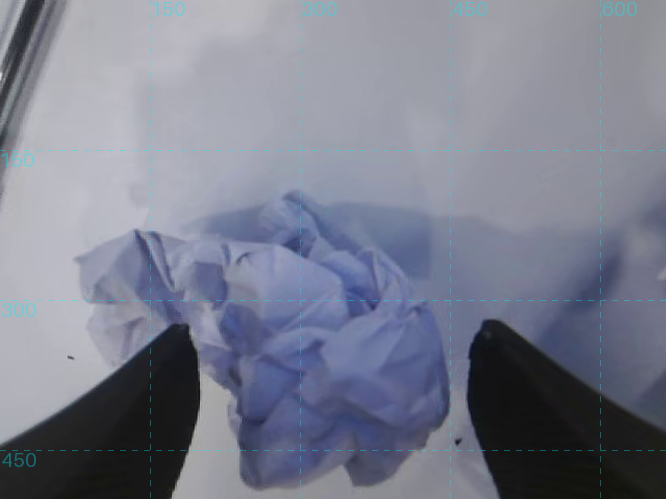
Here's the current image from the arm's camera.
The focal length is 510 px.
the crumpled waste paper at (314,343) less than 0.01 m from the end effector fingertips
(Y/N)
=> N.
